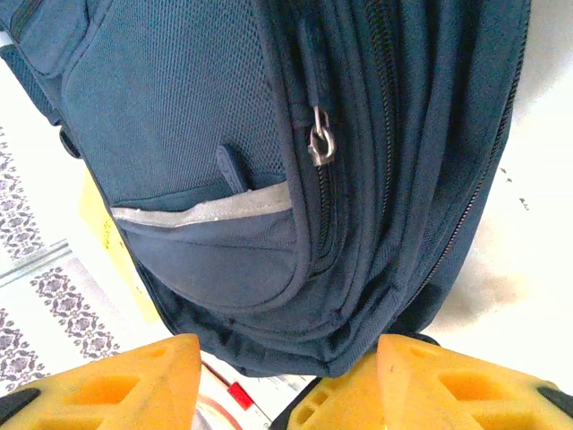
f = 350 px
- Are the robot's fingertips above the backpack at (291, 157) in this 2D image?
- no
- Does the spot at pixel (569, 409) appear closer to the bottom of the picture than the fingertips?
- yes
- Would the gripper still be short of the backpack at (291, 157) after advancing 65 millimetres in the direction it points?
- no
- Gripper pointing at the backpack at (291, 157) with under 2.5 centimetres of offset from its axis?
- no
